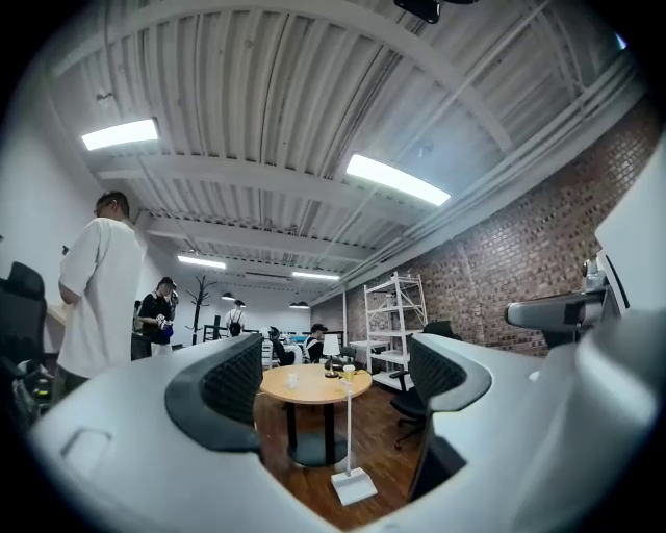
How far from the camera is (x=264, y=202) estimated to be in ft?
7.211

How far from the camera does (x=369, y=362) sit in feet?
8.454

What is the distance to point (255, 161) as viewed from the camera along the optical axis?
1.540m

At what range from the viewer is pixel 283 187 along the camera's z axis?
5.291ft

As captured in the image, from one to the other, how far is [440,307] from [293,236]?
9.411ft

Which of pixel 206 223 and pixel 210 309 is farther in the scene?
pixel 210 309

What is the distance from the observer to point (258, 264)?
14.354 ft

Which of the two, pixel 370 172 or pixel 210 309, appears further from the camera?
pixel 210 309

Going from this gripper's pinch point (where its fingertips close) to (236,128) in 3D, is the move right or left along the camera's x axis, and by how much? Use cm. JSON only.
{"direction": "left", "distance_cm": 98.0}

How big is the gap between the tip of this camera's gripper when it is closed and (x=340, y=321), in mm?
5510

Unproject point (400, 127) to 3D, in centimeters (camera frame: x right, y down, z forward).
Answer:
(66.6, -134.8, 120.4)

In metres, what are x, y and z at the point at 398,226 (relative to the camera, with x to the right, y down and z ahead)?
(1.234, -0.683, 2.824)

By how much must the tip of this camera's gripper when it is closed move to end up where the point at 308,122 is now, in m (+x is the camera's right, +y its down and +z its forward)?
(-0.244, -1.379, 1.068)

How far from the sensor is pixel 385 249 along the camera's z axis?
2819 millimetres

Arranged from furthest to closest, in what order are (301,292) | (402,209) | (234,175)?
(301,292), (402,209), (234,175)

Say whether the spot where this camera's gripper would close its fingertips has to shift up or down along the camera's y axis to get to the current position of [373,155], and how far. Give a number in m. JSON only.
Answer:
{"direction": "up", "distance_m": 1.258}

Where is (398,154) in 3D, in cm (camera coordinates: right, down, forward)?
(73.6, -122.8, 150.3)

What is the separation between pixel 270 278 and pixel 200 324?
10.296 feet

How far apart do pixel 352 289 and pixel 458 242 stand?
3.377m

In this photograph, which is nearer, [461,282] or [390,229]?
[461,282]

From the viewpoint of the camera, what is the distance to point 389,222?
269.7cm

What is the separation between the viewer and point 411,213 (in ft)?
7.496

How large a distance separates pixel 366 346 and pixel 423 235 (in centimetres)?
228.0

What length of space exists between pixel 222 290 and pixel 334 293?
4.107 meters

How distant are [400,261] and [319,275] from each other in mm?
1849

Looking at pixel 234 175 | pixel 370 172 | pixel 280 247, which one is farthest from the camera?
pixel 280 247

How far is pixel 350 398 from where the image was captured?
0.772 metres
